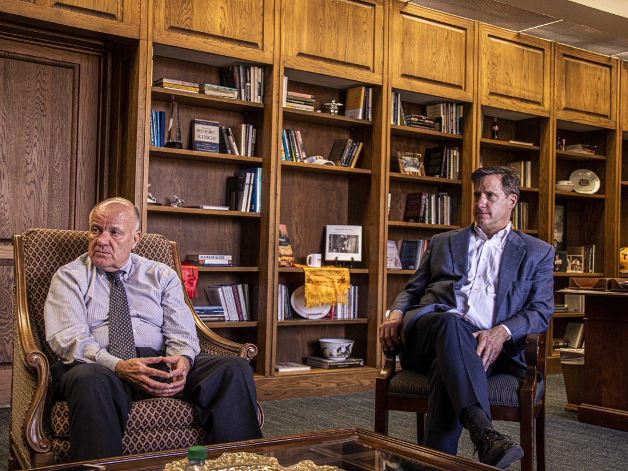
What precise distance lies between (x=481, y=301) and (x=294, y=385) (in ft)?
5.95

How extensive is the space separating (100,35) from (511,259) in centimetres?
254

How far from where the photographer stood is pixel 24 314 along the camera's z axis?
228cm

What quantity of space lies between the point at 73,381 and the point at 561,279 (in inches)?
191

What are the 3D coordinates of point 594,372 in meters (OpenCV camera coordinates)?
(1.54, 0.75, 3.80)

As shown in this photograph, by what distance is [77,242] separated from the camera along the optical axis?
2.60 m

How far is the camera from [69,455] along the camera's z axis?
1.98 metres

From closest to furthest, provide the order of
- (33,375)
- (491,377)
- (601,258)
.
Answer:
(33,375), (491,377), (601,258)

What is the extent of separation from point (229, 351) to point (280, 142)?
6.76 ft

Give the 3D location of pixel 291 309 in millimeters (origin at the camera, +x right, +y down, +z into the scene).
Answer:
(-153, 493, 4580)

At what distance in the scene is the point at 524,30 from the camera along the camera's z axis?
211 inches

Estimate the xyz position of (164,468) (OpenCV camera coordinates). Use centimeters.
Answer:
(-33, 52, 153)

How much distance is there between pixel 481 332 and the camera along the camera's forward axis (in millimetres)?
2579

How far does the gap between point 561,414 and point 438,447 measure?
1951 mm

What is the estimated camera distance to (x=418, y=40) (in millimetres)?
4927

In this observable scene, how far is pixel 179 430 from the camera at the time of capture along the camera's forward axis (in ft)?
7.03

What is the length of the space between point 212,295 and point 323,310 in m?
0.77

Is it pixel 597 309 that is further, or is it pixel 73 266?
pixel 597 309

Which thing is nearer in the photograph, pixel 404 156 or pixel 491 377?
pixel 491 377

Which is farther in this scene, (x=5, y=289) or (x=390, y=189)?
(x=390, y=189)

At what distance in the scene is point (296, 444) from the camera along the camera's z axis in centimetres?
176

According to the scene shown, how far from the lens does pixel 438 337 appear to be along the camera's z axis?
8.12 ft

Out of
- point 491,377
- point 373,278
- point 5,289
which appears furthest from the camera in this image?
point 373,278
